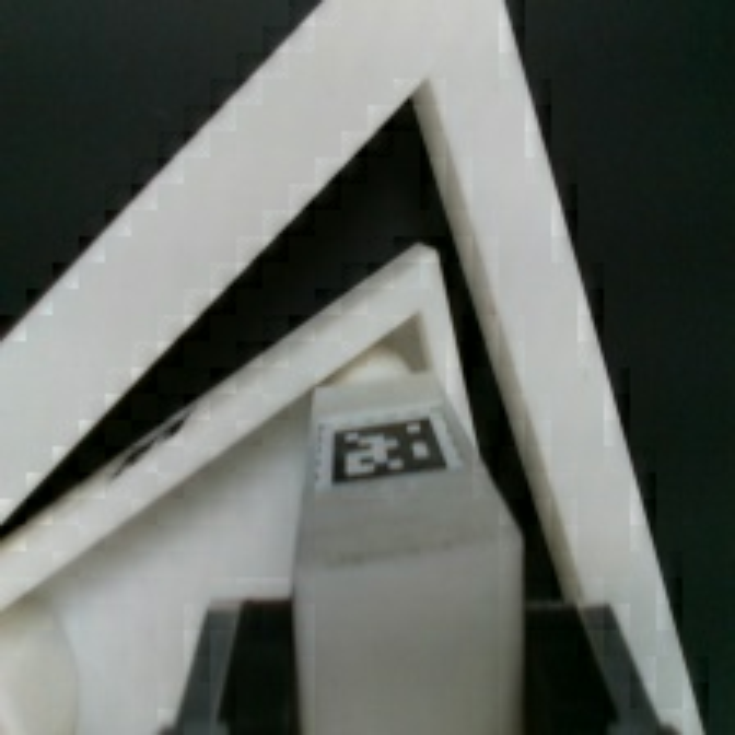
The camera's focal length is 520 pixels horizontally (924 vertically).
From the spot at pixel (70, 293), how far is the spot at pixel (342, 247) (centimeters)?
6.8 cm
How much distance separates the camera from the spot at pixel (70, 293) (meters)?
0.116 m
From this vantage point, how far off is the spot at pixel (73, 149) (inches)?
5.6 in
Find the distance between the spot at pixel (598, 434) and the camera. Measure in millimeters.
131 mm
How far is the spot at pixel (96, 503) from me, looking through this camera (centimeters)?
12.6 cm
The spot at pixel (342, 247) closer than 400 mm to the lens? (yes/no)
yes
